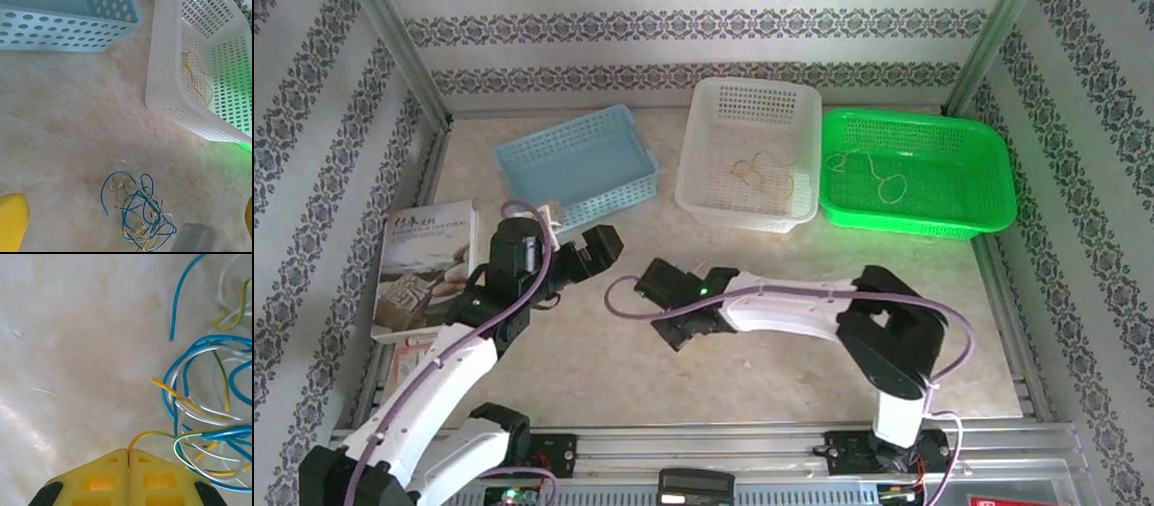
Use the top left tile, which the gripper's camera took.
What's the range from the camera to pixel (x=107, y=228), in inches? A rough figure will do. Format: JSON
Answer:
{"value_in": 11}
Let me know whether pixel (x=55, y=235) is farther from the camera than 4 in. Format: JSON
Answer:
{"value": true}
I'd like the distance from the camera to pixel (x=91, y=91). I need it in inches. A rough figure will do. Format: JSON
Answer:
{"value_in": 12}
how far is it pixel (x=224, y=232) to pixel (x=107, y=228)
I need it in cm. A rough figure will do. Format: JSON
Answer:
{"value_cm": 27}
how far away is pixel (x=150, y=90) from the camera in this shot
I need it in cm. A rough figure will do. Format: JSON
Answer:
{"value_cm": 35}
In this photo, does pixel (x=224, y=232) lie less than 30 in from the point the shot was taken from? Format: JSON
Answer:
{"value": true}
